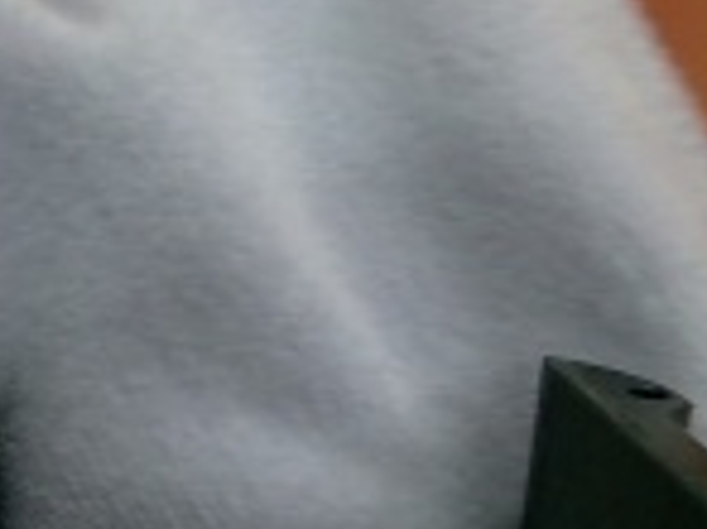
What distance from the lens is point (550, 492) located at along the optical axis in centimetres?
10.8

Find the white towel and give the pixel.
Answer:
(276, 170)

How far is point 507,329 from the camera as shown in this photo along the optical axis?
0.426 ft

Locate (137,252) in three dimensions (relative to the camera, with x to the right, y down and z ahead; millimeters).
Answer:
(-22, -1, 106)

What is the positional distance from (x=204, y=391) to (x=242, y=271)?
0.013 m

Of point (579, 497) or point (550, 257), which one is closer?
point (579, 497)

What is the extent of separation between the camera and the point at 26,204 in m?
0.106

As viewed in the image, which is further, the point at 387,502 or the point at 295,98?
the point at 295,98

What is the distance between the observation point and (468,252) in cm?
13.1

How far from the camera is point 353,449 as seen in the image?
11.4 centimetres

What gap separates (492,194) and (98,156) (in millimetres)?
49

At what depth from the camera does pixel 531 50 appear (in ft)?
0.443

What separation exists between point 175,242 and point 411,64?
0.046 meters

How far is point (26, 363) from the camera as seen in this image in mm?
103

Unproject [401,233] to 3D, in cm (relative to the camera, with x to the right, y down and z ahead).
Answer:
(0.5, -0.4, 13.2)

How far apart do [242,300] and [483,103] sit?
4.2cm

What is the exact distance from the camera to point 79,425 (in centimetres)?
10.2
